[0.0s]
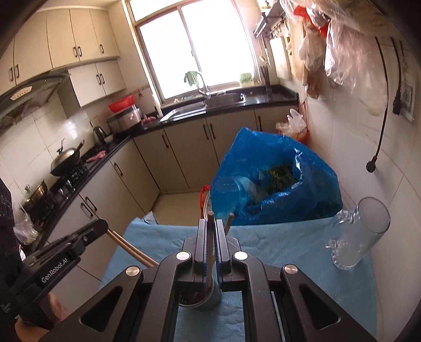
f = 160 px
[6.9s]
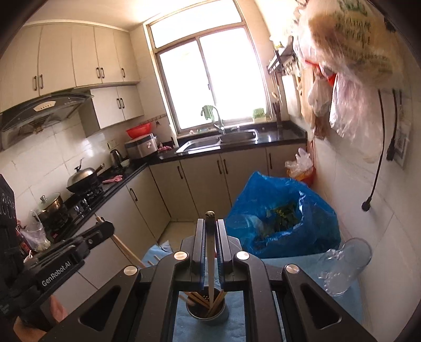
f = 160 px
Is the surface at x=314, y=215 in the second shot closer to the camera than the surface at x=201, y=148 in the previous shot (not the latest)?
Yes.
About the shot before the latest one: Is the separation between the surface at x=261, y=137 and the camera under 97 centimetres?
Yes.
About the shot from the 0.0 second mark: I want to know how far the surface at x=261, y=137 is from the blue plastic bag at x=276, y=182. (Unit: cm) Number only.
19.6
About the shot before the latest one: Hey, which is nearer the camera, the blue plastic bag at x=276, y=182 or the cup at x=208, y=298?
cup
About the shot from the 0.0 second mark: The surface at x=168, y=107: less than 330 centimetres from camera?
Yes.
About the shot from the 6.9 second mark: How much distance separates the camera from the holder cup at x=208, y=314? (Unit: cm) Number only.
24.6
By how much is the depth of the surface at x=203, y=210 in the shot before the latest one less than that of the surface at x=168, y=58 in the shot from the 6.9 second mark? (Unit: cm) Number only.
72.8
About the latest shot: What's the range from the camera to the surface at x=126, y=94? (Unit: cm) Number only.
148.1
